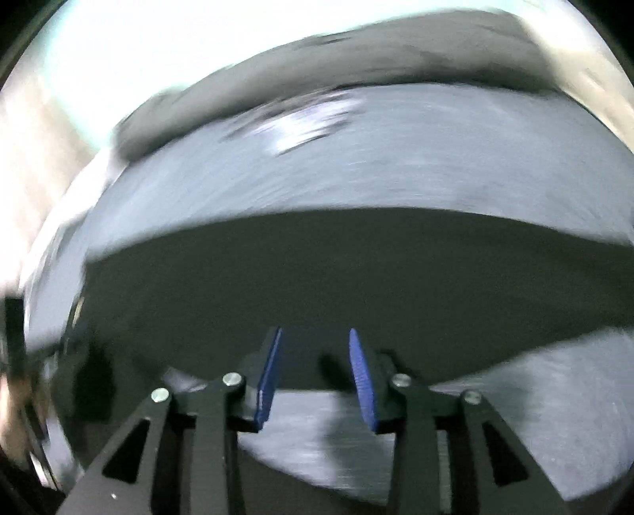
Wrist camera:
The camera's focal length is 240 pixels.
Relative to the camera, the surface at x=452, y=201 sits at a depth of 21 cm.
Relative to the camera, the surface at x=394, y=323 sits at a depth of 16 cm.
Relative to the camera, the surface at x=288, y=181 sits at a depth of 32 cm.
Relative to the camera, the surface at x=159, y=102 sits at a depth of 70 cm.
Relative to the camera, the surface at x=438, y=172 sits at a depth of 24 cm.
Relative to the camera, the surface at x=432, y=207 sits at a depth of 22 cm.
